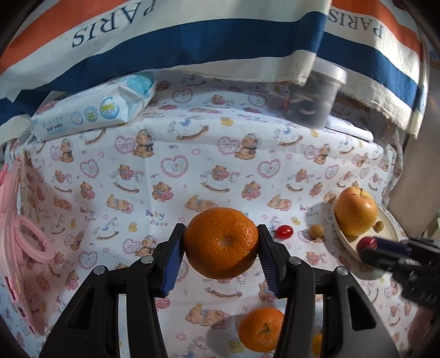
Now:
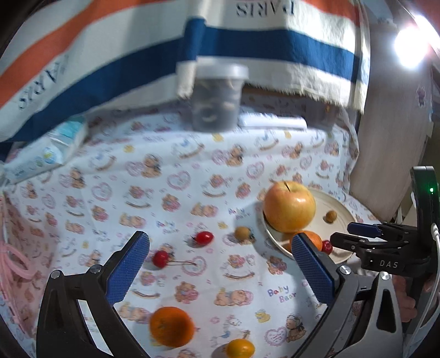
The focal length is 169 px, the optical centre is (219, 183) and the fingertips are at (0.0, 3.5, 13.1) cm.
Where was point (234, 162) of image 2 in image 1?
[319, 160]
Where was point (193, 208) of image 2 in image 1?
[271, 200]
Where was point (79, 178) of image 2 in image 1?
[146, 144]
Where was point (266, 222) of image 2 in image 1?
[337, 223]
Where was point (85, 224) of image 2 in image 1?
[137, 201]
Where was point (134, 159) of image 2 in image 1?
[231, 134]
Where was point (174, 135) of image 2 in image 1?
[273, 120]
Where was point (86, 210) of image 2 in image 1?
[145, 185]
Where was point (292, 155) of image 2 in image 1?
[358, 164]
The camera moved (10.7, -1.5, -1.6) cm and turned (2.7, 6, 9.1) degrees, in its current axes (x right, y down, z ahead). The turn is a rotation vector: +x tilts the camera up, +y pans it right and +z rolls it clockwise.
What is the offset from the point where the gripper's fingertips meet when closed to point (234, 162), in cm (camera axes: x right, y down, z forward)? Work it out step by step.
Match in image 1: (319, 160)
Lens distortion: too large to triangulate
Estimated depth ≈ 27.4 cm
Right of the camera ≈ 2.6 cm
Down from the camera ≈ -3.4 cm
From the fingertips = (right, down, depth) − fingertips = (2.6, -3.4, 27.4) − (0.0, 3.5, 13.1) = (2.6, -6.9, 14.3) cm
If I closed now, would that point be between the fingertips? no
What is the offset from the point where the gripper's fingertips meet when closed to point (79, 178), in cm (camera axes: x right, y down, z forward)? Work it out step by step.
Match in image 1: (146, 144)
Lens distortion: too large to triangulate
Estimated depth ≈ 19.8 cm
Right of the camera ≈ -22.0 cm
Down from the camera ≈ -0.8 cm
From the fingertips = (right, down, depth) − fingertips = (-22.0, -0.8, 19.8) − (0.0, 3.5, 13.1) = (-22.0, -4.3, 6.7) cm
If I closed now, would that point be between the fingertips? no
